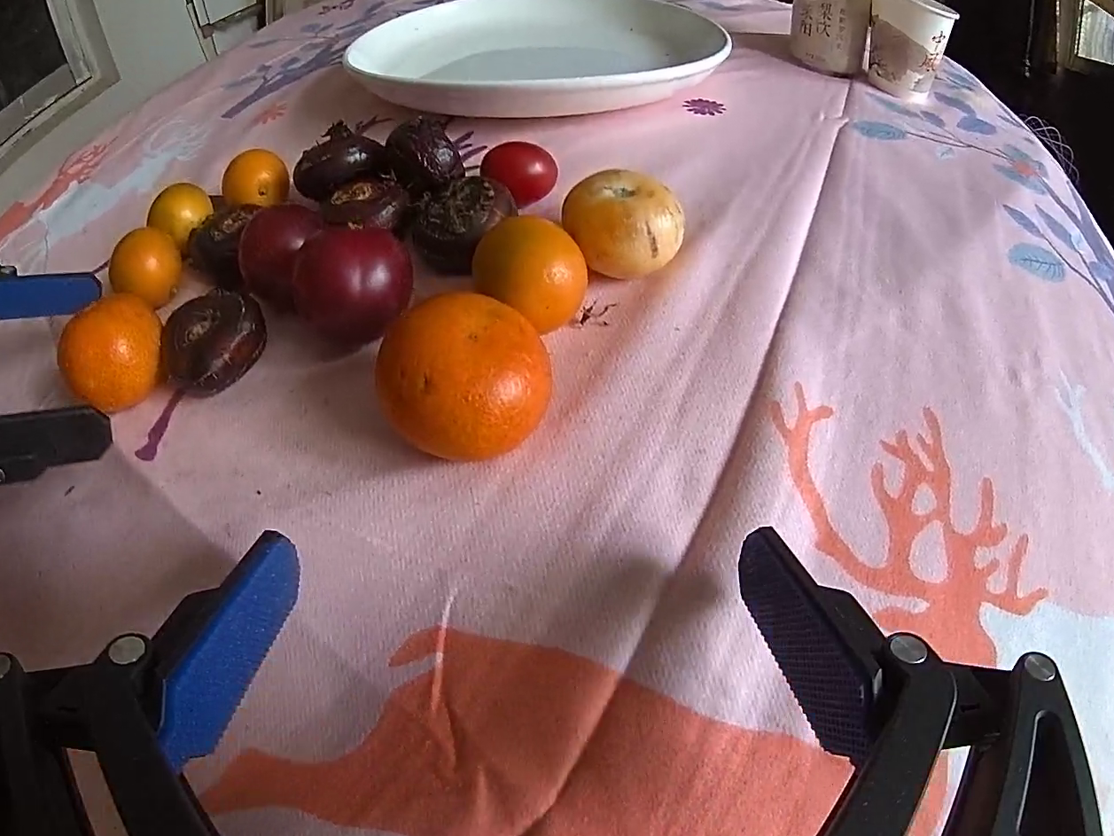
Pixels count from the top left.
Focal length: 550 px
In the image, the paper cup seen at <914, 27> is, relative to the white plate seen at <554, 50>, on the right.
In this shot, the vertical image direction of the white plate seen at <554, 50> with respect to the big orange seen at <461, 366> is up.
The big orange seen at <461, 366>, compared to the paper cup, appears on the left side in the image.
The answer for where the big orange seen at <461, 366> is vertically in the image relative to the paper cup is down.
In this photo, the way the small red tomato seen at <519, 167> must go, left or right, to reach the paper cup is right.
